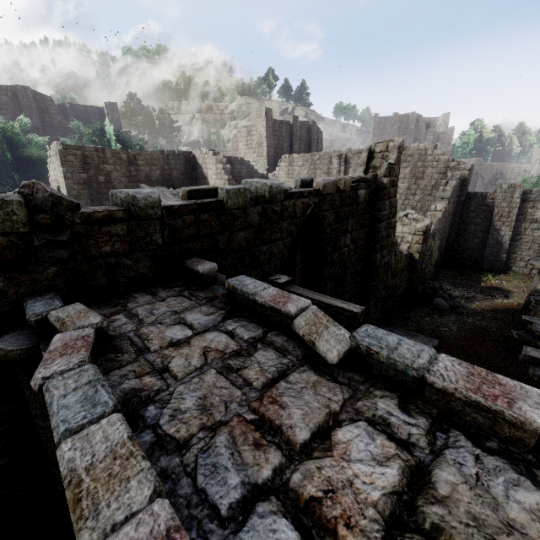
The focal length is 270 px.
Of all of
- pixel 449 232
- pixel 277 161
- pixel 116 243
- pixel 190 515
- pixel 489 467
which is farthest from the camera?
pixel 277 161

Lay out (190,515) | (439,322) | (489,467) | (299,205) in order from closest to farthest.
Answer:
(190,515)
(489,467)
(299,205)
(439,322)

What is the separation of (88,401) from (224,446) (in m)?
0.81

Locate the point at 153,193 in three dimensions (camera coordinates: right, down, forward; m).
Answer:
(-1.50, -0.98, 3.47)

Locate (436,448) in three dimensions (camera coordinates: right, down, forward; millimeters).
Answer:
(934, 1000, 1514)

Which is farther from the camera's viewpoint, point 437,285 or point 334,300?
point 437,285

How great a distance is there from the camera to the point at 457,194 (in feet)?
63.9

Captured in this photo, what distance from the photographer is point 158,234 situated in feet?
12.1

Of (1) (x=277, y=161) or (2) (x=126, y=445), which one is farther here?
(1) (x=277, y=161)

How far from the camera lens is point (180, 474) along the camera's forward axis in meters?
1.40

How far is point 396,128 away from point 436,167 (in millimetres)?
65523

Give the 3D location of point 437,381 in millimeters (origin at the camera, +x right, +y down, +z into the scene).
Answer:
(1056, 705, 1702)

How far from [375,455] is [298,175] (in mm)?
29666

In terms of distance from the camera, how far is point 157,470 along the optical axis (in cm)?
142

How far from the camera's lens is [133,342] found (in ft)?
8.25

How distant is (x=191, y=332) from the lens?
267cm

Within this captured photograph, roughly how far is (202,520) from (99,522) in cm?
44

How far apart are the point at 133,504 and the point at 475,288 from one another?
20898mm

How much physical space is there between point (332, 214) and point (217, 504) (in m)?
6.71

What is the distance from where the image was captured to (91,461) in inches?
47.2

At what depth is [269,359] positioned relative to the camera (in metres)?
2.26

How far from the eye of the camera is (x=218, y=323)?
2.81 m

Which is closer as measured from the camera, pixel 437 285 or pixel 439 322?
pixel 439 322
